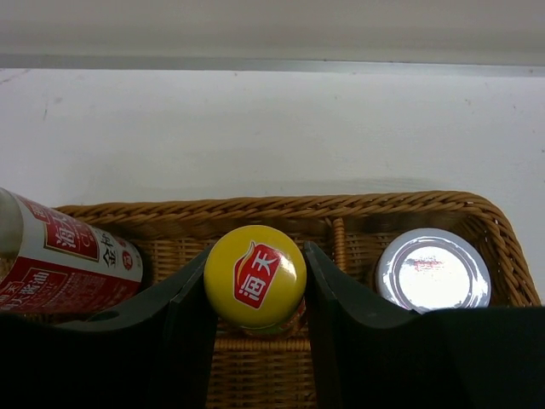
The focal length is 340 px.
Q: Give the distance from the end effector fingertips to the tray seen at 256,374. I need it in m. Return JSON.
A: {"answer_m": 0.165}
